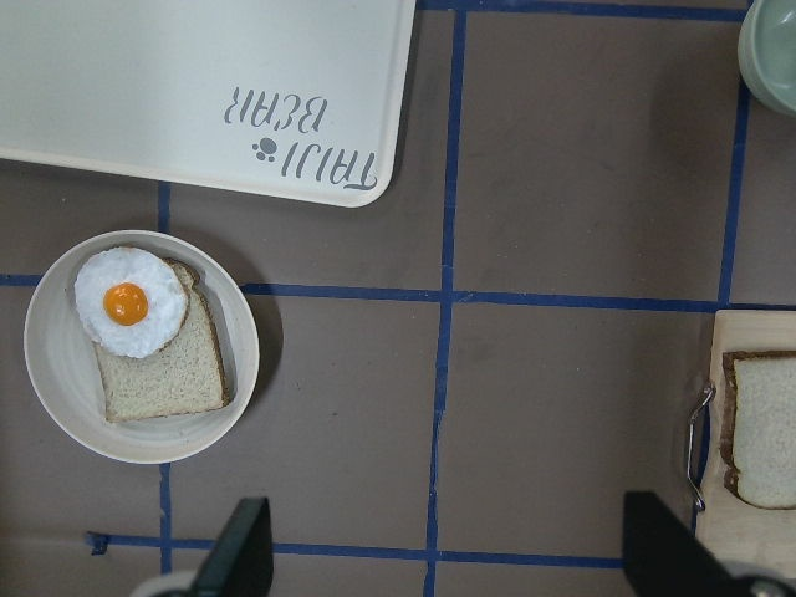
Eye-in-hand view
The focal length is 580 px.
Moving the fried egg at 131,299 which way, right or left, would make it more off-centre in the picture?
[a] right [b] left
Answer: [b]
For a grab at the centre of this view, which way should the robot correct to get the fried egg at 131,299, right or left?
[a] right [b] left
Answer: [b]
